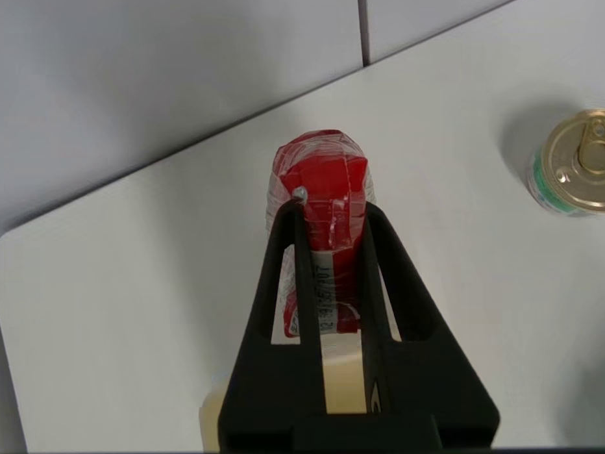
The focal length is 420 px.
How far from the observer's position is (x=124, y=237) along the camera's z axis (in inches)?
13.91

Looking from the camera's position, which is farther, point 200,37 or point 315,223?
point 200,37

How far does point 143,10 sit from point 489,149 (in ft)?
0.802

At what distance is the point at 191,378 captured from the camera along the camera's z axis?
0.323 metres

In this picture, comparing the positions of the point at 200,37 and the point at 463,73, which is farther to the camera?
the point at 463,73

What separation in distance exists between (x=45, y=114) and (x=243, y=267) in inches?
6.62

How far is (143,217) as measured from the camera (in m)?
0.353

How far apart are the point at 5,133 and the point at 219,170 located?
147mm

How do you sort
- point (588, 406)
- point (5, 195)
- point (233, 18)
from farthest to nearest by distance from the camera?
point (5, 195), point (588, 406), point (233, 18)

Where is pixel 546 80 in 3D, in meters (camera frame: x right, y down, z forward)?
(0.181, -0.108, 0.309)

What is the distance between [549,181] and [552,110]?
0.239 ft

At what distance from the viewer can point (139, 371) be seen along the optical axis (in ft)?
1.088

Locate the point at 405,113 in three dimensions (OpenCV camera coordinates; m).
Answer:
(0.080, -0.087, 0.325)

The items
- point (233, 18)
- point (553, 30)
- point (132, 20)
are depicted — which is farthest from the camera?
point (553, 30)

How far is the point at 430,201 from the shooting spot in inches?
12.23

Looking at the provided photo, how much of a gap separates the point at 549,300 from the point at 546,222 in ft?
0.178

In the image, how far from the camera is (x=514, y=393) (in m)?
0.280

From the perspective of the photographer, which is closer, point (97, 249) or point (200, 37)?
point (200, 37)

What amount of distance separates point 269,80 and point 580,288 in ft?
0.861

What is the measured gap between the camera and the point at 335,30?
0.281 metres

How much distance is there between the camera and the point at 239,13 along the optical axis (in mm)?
237

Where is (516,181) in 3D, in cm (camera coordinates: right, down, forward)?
(15.4, -3.3, 30.2)

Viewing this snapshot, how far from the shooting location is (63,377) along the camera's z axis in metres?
0.343
